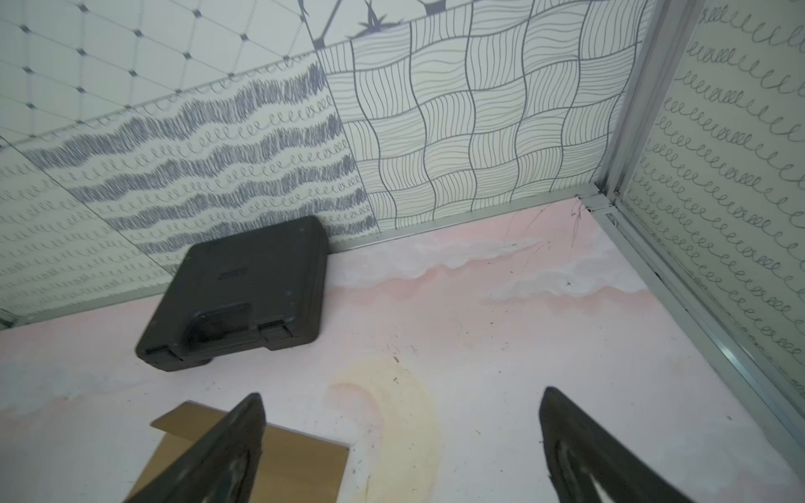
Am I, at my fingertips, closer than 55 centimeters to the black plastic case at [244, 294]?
Yes.
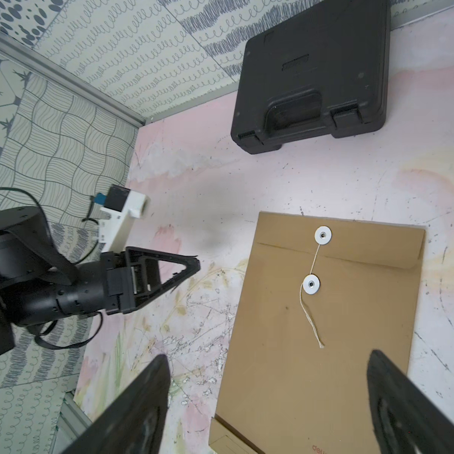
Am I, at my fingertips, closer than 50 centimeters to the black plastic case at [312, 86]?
Yes.
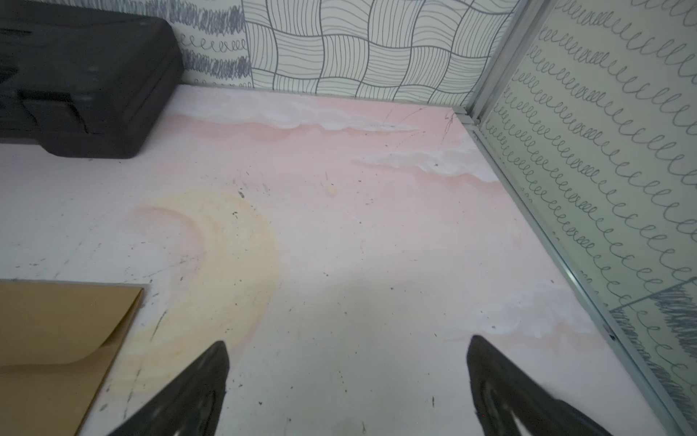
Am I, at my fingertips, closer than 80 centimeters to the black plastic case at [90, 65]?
Yes.
